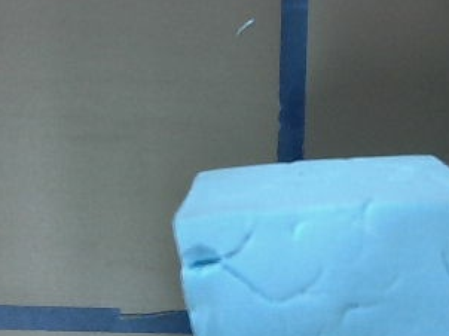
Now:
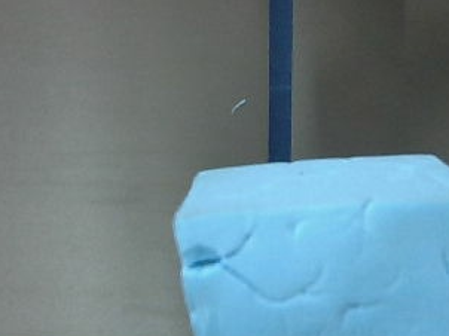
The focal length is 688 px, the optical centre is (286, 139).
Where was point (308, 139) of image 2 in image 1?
[326, 67]
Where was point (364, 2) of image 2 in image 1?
out of view
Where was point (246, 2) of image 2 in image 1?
out of view
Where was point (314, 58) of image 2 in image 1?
out of view
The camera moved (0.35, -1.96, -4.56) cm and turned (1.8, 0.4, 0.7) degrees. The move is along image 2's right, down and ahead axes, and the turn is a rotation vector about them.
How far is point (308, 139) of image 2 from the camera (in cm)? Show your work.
Match in image 1: (326, 67)
Lens distortion: small
Without the rotation = (326, 67) rotated by (-1.8, -0.4, -0.7) degrees = (320, 88)
Shift in y = 88 - 139 = -51 px
Pixels from centre = 88 - 139 = -51 px
Depth = (focal length * move down - pixels from centre * move ahead) / shift = (688 * (-1.96) - (-51) * (-4.56)) / (-51) = (-1348.48 - 232.56) / (-51) = -1581.04 / (-51) = 31.0 cm
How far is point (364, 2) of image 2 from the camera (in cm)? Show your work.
Match in image 1: out of view, so can't triangulate
Estimated depth ~ 30.7 cm
